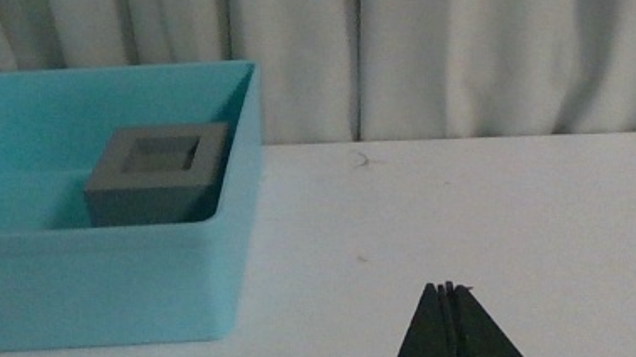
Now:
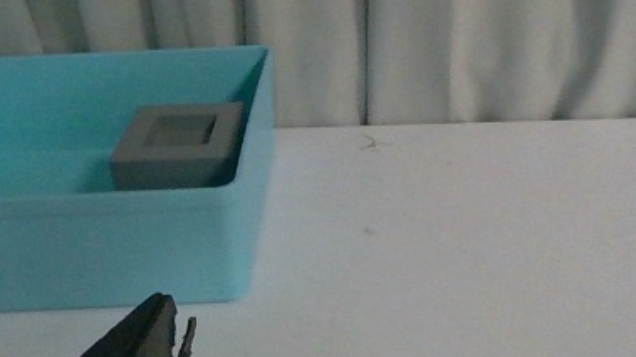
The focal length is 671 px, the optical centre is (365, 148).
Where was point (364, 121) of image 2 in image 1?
[357, 137]
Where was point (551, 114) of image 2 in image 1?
[552, 128]
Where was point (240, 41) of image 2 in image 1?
[225, 54]
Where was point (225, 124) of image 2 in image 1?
[208, 148]
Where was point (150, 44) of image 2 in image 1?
[129, 57]
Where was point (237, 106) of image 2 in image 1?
[221, 127]
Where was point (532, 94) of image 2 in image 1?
[533, 107]
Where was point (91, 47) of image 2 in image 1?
[67, 61]
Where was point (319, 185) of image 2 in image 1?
[310, 207]
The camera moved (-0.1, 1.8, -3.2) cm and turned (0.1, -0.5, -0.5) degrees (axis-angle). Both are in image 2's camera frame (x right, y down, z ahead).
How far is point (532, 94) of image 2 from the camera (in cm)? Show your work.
Same point in image 1: (533, 107)
Lens distortion: small
Without the rotation = (533, 107) rotated by (-0.1, 0.5, 0.5) degrees = (540, 110)
Shift in y = 110 - 94 = 16 px
Pixels from centre = 110 - 148 = -38 px
Depth = (focal length × move down - pixels from centre × move ahead) / shift = (671 × 1.8 - (-38) × (-3.2)) / 16 = (1207.8 - 121.6) / 16 = 1086.2 / 16 = 67.9 cm
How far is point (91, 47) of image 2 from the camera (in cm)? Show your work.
Same point in image 1: (67, 61)
Lens distortion: small
Without the rotation = (67, 61) rotated by (-0.1, 0.5, 0.5) degrees = (75, 60)
Shift in x = 75 - 91 = -16 px
Pixels from centre = 75 - 365 = -290 px
Depth = (focal length × move right - pixels from centre × move ahead) / shift = (671 × (-0.1) - (-290) × (-3.2)) / (-16) = (-67.1 - 928) / (-16) = -995.1 / (-16) = 62.2 cm
